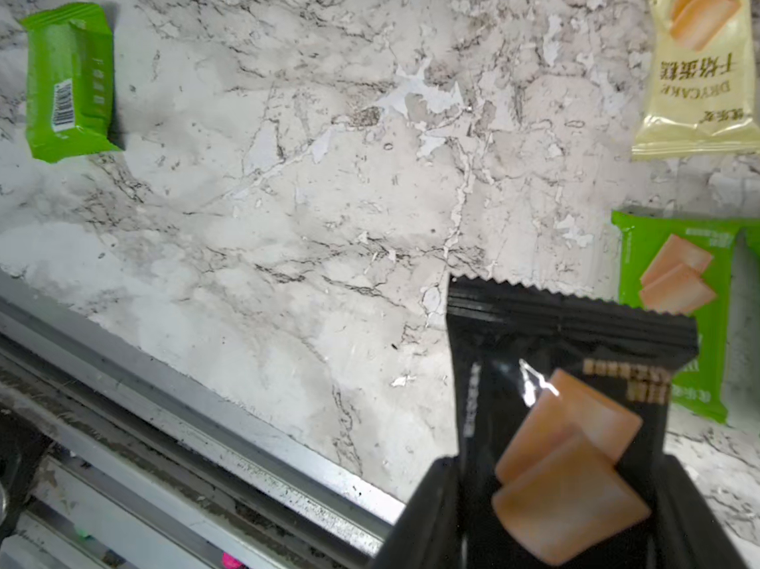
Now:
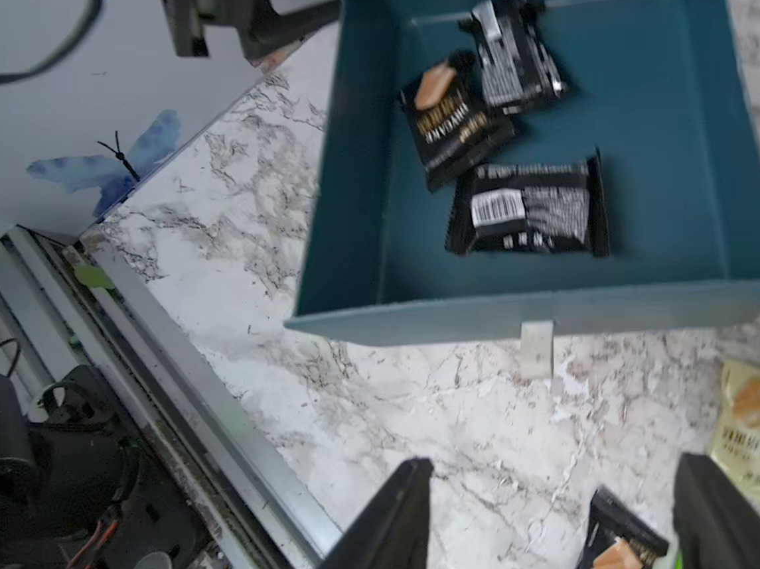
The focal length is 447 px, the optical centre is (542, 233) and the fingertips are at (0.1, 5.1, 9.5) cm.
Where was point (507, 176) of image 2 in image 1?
out of view
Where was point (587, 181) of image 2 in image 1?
out of view
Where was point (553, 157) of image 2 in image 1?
out of view
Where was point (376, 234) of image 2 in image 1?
out of view
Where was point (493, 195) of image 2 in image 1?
out of view
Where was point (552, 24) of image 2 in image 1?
out of view
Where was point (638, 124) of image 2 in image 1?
out of view
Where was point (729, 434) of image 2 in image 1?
[671, 69]
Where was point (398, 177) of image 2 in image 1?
out of view
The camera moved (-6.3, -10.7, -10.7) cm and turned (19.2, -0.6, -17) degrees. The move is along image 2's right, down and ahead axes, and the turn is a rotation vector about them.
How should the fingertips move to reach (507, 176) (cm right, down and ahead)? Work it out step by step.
Match in image 1: out of view, so can't triangulate
Depth by eye ≈ 22.2 cm
Right of the camera ≈ -1.8 cm
Down from the camera ≈ -2.6 cm
From the fingertips = (right, down, depth) - fingertips = (-1.8, -2.6, 22.2) - (0.1, 5.1, 9.5) = (-1.9, -7.7, 12.7) cm
Would closing now pinch that exact spot? no
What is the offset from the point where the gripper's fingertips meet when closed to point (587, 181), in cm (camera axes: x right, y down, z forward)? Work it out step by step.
Match in image 1: out of view, so can't triangulate
Depth by eye ≈ 21.5 cm
Right of the camera = (x - centre x) · depth / focal length = (587 - 542) · 21.5 / 447 = 2.2 cm
Down from the camera = (y - centre y) · depth / focal length = (181 - 233) · 21.5 / 447 = -2.5 cm
From the fingertips = (right, down, depth) - fingertips = (2.2, -2.5, 21.5) - (0.1, 5.1, 9.5) = (2.1, -7.6, 12.0) cm
Would closing now pinch that exact spot? no
